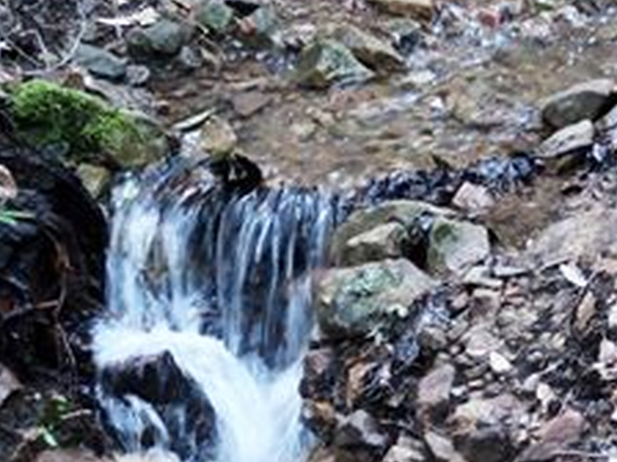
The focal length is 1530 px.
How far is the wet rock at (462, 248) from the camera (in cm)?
560.9
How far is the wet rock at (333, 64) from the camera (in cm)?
735.5
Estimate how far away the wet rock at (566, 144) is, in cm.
635.9
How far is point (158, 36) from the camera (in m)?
7.449
